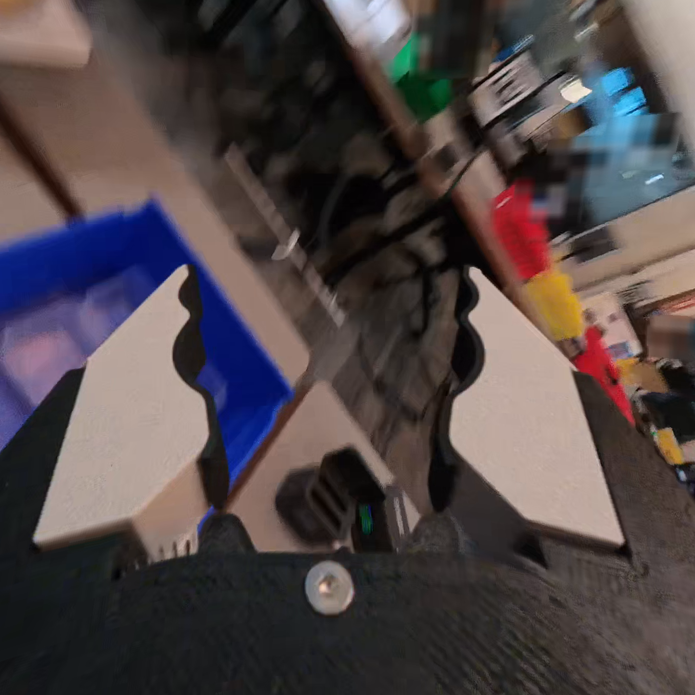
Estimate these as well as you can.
How far is the surface at (91, 190) from me, looking through this camera?
a) 0.4 m
b) 0.2 m
a

Give me the range from the camera to the surface at (281, 115).
a) 1.4 m
b) 2.0 m
b

From this vantage point, how far off is the surface at (206, 180)?
a) 3.4 m
b) 1.5 m
c) 0.7 m
b

depth from camera for the surface at (121, 265)
a) 0.6 m
b) 0.2 m
c) 0.4 m
c

